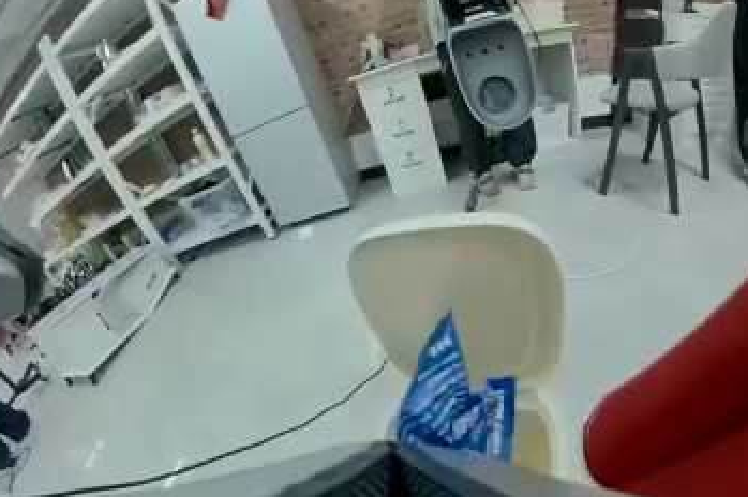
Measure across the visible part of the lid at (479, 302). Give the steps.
Real span ≈ 17.9 cm
Edges: (358, 302), (562, 302)
Apparent span = 562 − 358 = 204 px
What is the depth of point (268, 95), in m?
1.557
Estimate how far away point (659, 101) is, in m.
0.870
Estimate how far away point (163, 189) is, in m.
1.863
